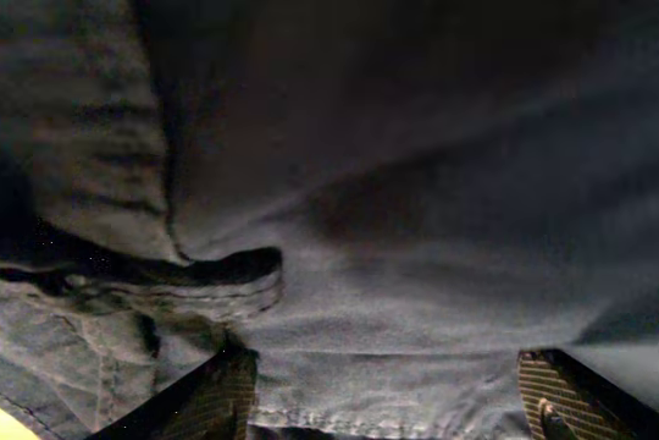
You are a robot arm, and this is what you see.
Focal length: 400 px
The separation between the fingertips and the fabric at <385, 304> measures 2 centimetres.
